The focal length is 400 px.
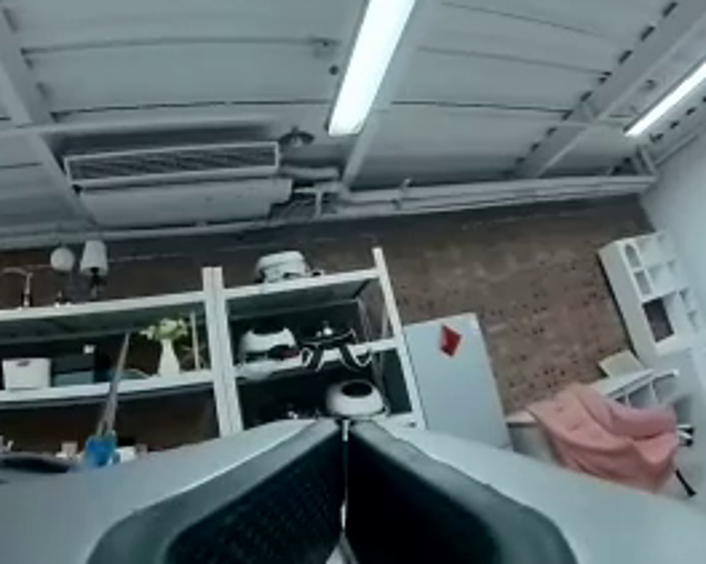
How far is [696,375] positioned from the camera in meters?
2.916

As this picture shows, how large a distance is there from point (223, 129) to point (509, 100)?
82.92 inches

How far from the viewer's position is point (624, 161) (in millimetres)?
4242

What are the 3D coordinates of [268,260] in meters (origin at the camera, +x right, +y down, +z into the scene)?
(-0.504, -0.123, 2.386)

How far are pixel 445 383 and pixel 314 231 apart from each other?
1560 millimetres

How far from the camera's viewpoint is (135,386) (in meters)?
1.954

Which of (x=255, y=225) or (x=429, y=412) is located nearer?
(x=429, y=412)

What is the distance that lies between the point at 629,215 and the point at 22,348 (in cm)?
597.2

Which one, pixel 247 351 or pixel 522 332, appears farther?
pixel 522 332

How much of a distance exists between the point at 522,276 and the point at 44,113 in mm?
3813

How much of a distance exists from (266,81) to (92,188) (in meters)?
1.272

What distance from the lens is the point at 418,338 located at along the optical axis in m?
2.428

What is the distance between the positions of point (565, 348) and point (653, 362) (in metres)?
0.925

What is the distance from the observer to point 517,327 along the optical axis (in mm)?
3360

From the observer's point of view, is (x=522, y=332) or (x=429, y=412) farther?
(x=522, y=332)

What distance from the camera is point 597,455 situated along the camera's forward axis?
78.66 inches

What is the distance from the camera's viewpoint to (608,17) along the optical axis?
201.6 cm

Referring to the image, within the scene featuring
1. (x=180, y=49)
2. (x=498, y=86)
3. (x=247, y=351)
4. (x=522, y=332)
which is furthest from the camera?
(x=522, y=332)

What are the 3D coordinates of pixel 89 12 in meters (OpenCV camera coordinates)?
(-1.205, -1.186, 1.379)

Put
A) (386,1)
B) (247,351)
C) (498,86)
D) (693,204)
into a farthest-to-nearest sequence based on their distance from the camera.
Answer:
(693,204) > (498,86) > (247,351) > (386,1)

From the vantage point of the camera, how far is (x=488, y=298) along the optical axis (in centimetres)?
338.0

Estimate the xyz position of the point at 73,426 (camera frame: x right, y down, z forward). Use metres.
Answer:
(-1.746, 0.960, 2.235)

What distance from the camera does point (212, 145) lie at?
7.332 ft
